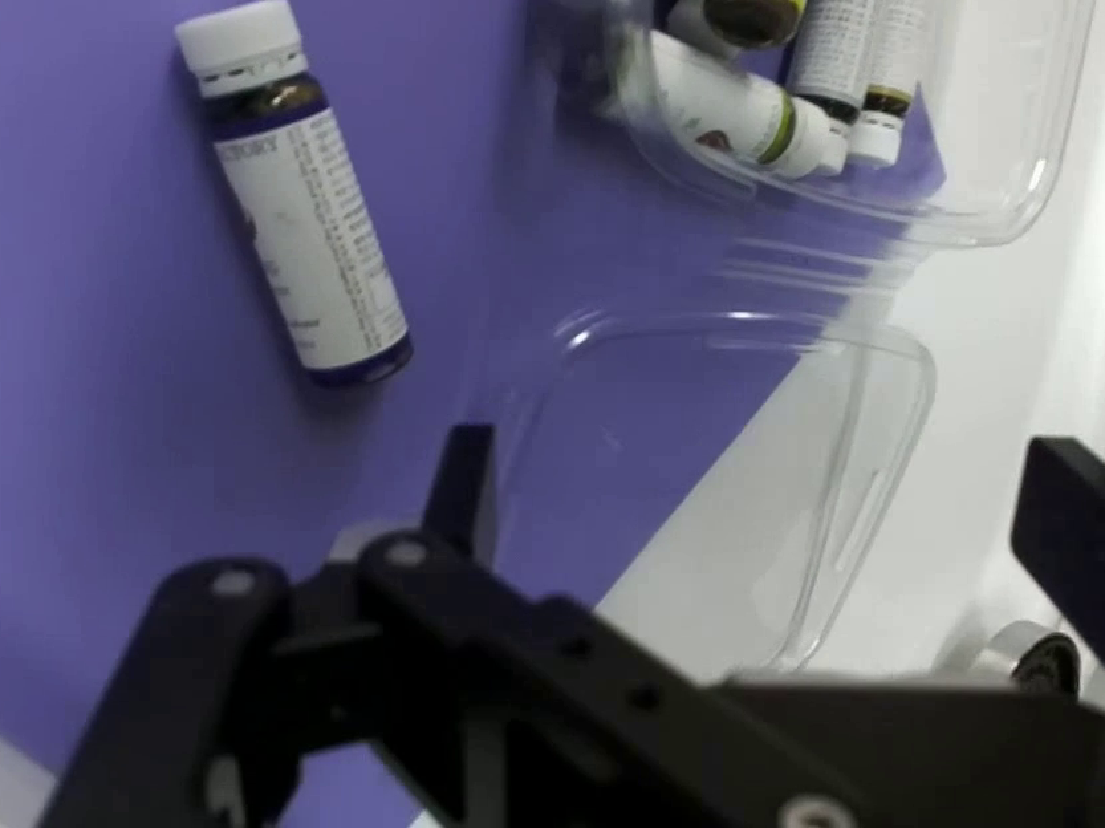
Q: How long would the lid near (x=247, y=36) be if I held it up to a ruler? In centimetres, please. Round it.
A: 2 centimeters
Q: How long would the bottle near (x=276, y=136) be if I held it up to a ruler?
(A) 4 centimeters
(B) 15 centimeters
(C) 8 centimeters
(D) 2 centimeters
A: C
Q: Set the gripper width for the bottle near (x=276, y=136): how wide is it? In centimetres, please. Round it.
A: 2 centimeters
